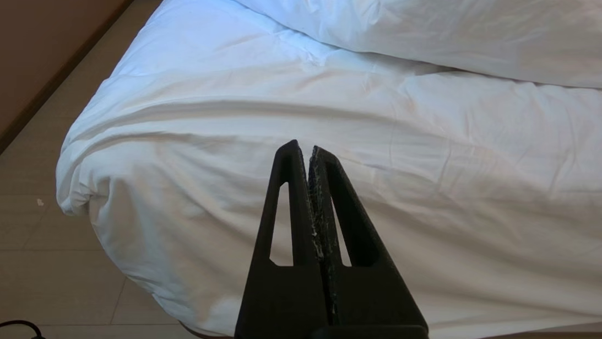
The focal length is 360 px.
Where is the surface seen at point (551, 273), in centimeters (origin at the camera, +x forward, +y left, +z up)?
(42.4, -28.9, -12.0)

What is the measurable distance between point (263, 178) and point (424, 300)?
264mm

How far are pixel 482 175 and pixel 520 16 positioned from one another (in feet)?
0.530

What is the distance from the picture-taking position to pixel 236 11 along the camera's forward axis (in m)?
0.580

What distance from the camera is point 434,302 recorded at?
1.479ft

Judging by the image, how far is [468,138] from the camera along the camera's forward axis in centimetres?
36.7

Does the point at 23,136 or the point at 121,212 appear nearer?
the point at 121,212

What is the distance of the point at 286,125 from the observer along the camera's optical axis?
0.365 m

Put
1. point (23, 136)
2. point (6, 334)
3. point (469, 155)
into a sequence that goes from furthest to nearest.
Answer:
point (23, 136) > point (6, 334) > point (469, 155)

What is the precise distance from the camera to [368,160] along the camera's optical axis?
356 mm

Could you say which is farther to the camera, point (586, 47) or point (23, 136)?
point (23, 136)

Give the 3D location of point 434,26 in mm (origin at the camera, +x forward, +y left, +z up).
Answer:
(383, -140, 151)

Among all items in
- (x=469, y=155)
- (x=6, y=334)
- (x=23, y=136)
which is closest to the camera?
(x=469, y=155)

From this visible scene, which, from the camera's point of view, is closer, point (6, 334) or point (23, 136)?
point (6, 334)

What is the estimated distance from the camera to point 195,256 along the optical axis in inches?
15.52

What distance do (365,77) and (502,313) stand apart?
35.1 cm

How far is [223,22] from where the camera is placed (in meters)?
0.550

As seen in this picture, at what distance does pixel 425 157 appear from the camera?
0.355 m

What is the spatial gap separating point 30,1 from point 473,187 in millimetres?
1631

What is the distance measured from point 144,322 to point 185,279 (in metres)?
0.458

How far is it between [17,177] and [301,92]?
1.098m

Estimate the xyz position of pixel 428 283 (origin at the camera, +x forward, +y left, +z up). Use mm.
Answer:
(425, -150, -134)

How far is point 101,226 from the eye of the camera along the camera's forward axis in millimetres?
394
